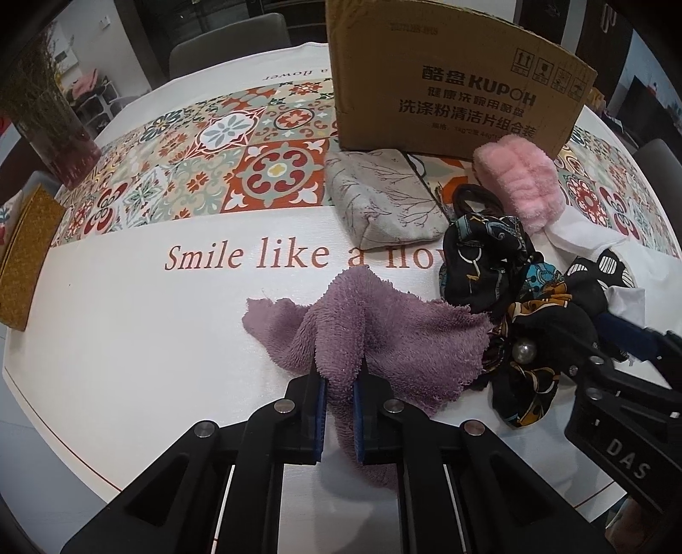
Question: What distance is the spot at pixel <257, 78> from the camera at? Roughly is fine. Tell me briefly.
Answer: Maybe 35 cm.

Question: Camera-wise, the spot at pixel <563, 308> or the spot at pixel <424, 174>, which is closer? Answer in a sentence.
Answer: The spot at pixel <563, 308> is closest.

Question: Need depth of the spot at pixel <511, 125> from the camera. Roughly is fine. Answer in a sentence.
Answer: It's roughly 16 cm from the lens.

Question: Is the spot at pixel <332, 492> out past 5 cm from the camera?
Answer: Yes.

